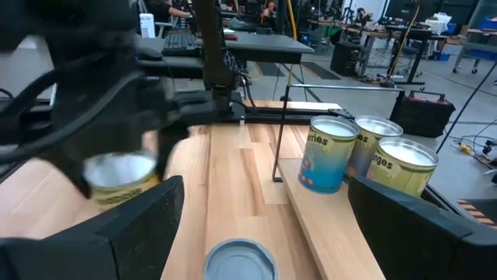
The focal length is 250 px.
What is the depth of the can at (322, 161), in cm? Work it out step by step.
Real size ≈ 11.3 cm
Edges: (313, 189), (337, 117)
Apparent size = √((337 − 313)² + (189 − 117)²) = 76 px
Distance = focal length × real size ÷ apparent size = 250 × 11.3 ÷ 76 = 37.2 cm
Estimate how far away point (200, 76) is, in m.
0.95
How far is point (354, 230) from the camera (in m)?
0.32
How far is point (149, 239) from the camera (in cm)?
7.5
